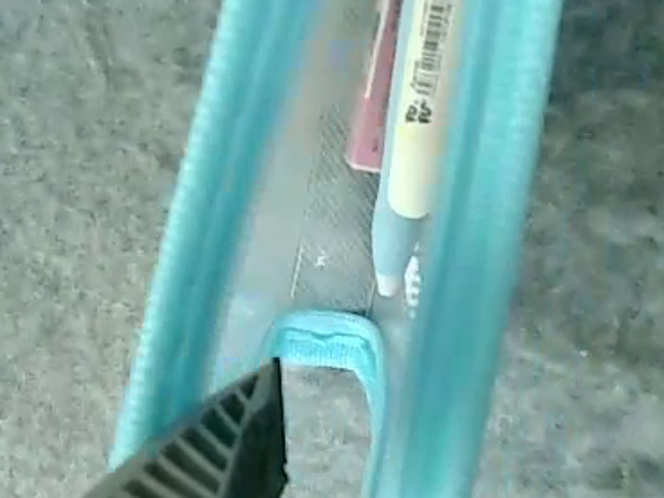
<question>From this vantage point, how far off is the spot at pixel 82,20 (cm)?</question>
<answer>24.8 cm, roughly.</answer>
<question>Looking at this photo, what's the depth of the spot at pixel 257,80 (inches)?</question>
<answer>Estimated at 4.6 in.</answer>
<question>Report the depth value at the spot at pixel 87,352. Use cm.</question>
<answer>Depth: 26.8 cm.</answer>
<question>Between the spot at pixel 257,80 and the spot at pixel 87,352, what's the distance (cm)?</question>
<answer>My estimate is 17.6 cm.</answer>
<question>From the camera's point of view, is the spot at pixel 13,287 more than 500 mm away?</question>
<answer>no</answer>
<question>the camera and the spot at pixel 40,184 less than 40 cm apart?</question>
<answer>yes</answer>
